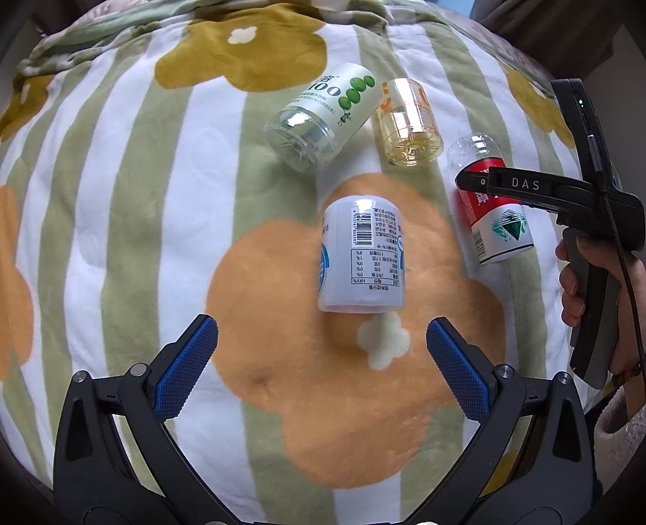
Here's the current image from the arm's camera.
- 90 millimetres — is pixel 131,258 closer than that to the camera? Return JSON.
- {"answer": false}
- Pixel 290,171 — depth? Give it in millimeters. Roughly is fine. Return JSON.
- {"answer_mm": 218}
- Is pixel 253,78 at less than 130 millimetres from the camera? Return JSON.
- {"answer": false}
